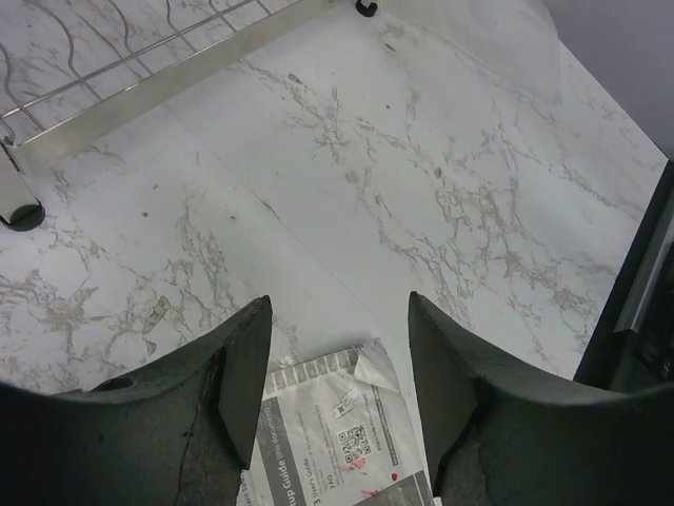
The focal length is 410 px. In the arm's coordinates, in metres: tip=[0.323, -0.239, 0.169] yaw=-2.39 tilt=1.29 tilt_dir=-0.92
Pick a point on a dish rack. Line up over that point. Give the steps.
Dish rack: pixel (32, 157)
Spot straight below the gripper: (264, 364)
Error right in the image ≈ -0.141 m
Error up in the image ≈ 0.088 m
Image right, in the arm's axes = (cos(yaw), sin(yaw)) = (cos(-2.39), sin(-2.39)) = (-0.731, -0.683)
Image up, in the arm's axes = (-sin(yaw), cos(yaw)) = (0.683, -0.731)
Move = error right · image right + error up · image up = -0.141 · (-0.731, -0.683) + 0.088 · (0.683, -0.731) = (0.163, 0.032) m
New position = tip + move = (0.323, -0.239) + (0.163, 0.032) = (0.486, -0.207) m
Distance to move = √(0.163² + 0.032²) = 0.166 m
Lined up to begin with (within 0.02 m)? 0.166 ≥ 0.02, so no
